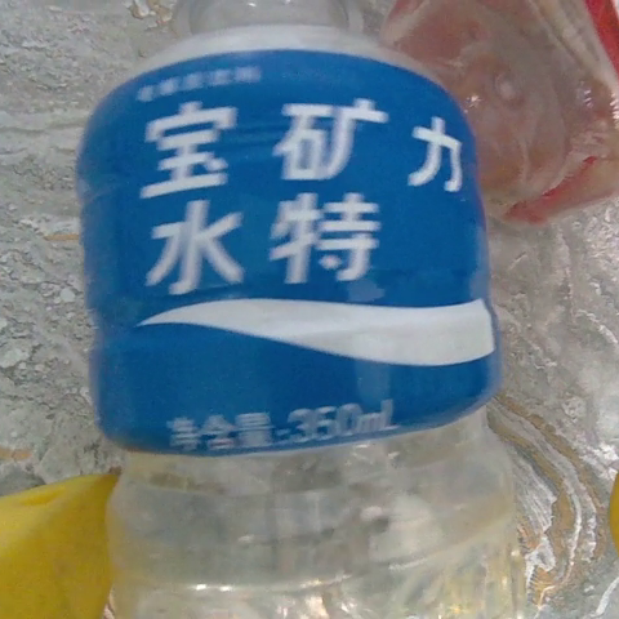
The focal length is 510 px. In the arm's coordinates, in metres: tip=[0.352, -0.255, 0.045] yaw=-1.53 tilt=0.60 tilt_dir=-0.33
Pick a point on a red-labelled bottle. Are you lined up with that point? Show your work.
Red-labelled bottle: at (559, 103)
Going straight down, the gripper lands at: (365, 500)
Gap right in the image ≈ 0.025 m
Gap up in the image ≈ 0.065 m
Image right, in the arm's axes = (cos(yaw), sin(yaw)) = (cos(-1.53), sin(-1.53)) = (0.041, -0.999)
Image up, in the arm's axes = (-sin(yaw), cos(yaw)) = (0.999, 0.041)
Move = gap right × image right + gap up × image up = 0.025 × (0.041, -0.999) + 0.065 × (0.999, 0.041) = (0.066, -0.022) m
Target = tip + move = (0.352, -0.255) + (0.066, -0.022) = (0.418, -0.277) m
Length of the move = √(0.066² + (-0.022)²) = 0.070 m
Lined up (within 0.02 m)? 0.070 ≥ 0.02, so no
